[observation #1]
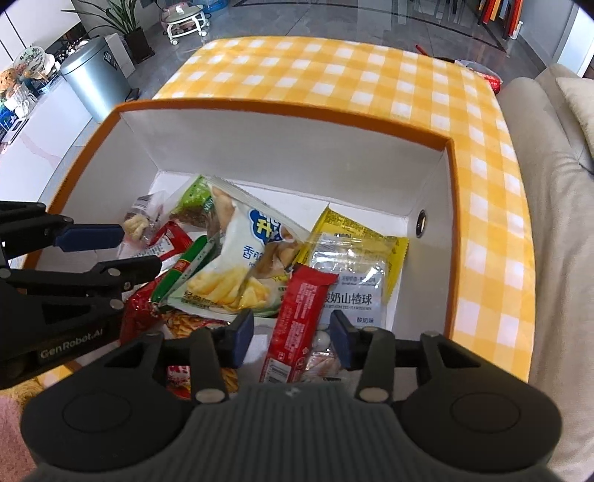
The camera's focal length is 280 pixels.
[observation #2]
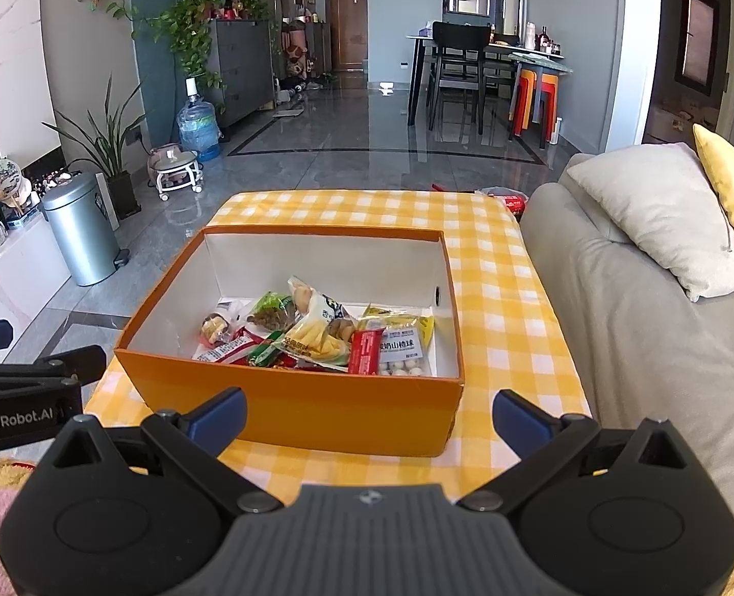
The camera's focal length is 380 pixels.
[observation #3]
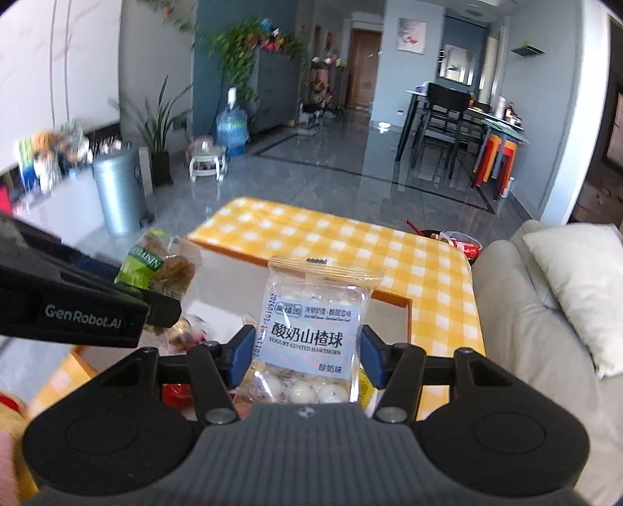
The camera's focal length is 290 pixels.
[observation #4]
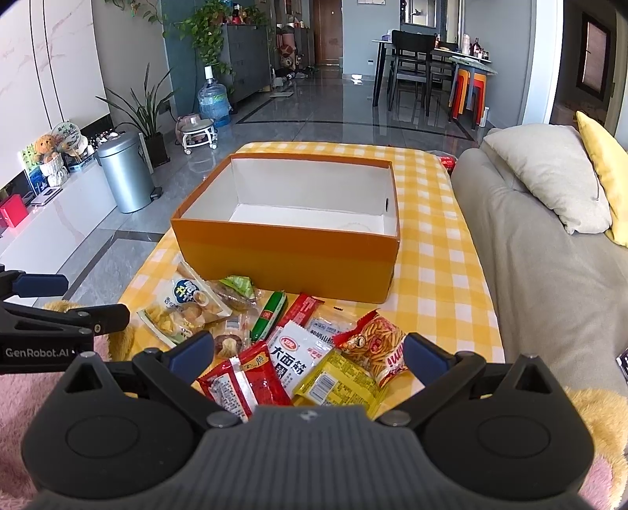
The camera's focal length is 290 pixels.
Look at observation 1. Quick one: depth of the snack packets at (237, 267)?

6.7 inches.

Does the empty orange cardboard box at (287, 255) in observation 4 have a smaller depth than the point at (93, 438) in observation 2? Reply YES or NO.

NO.

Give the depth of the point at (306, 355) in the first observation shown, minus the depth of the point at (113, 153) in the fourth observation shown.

-36.1 inches.

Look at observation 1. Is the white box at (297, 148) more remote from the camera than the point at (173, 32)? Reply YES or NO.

NO.

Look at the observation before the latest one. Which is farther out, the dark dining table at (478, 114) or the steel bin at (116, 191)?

The dark dining table.

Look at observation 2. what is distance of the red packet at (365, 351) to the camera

14.3 inches.

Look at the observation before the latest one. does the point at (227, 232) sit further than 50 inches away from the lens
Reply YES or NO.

NO.

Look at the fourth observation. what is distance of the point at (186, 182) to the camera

59.8 inches.

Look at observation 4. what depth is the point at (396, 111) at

99.3 inches.

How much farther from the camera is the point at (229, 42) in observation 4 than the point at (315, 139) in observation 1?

74.7 inches.

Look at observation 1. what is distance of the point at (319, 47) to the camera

14.8 inches.

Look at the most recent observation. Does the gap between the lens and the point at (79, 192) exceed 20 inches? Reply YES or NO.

YES.

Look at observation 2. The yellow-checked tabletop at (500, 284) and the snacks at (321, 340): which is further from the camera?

The yellow-checked tabletop.

